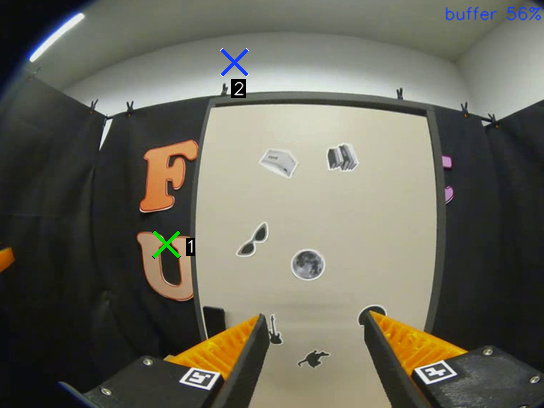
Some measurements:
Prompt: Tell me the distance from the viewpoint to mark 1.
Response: Mark 1 sits 85.3 cm from the camera.

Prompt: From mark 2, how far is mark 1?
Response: From mark 2 to mark 1 it is 142.8 cm.

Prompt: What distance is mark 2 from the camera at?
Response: From the viewpoint of this photo, mark 2 is 135.7 cm away.

